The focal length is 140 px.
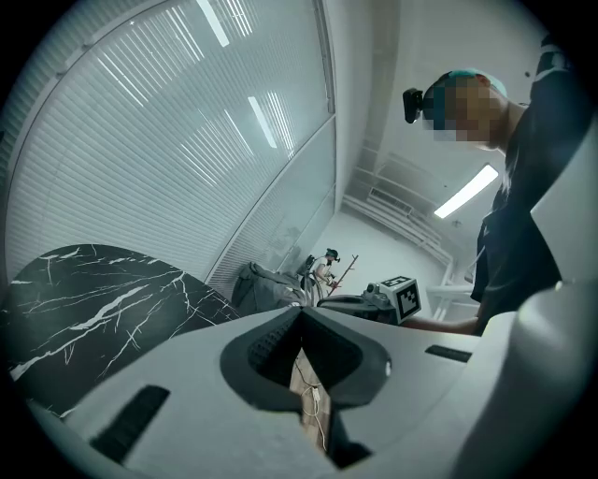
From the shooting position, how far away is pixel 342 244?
2806 millimetres

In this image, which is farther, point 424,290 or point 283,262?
point 424,290

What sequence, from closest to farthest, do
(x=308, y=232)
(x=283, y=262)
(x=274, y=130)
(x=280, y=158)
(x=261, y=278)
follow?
(x=274, y=130)
(x=280, y=158)
(x=261, y=278)
(x=283, y=262)
(x=308, y=232)

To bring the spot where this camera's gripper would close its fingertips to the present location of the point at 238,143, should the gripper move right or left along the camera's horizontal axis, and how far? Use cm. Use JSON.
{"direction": "left", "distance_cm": 30.7}

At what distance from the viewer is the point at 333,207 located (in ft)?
8.61

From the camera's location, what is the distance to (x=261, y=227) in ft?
3.59

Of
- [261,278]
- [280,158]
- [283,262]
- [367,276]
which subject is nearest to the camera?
[280,158]

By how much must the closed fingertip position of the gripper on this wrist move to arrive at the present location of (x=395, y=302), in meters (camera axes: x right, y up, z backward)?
(0.154, -0.056, -0.091)

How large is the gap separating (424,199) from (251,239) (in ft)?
9.21

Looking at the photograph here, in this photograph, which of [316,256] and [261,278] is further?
[316,256]

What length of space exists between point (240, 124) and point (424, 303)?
376.0 centimetres

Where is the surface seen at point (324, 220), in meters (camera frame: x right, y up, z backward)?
(0.456, 0.335, -2.573)

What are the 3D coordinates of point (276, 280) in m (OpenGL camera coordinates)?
(-0.211, -0.370, -1.211)

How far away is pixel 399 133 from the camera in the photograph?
1.53m

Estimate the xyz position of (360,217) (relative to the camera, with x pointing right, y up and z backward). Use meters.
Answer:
(1.317, 0.458, -2.937)

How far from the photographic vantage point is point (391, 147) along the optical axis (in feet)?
5.88

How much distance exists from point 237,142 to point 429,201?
287.4 centimetres

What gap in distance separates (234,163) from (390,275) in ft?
9.91

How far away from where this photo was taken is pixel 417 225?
7.652 feet

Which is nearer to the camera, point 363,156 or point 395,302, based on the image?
point 395,302

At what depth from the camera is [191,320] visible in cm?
34.7

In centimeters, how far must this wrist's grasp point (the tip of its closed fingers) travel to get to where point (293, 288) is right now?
129.0

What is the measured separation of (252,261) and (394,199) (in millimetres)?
2655

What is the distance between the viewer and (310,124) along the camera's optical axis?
92.0 cm

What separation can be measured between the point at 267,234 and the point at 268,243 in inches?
4.77

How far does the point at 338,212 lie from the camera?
9.940 feet

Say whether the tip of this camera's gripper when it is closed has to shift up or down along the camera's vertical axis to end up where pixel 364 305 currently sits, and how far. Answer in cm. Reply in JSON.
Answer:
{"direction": "down", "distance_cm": 6.9}
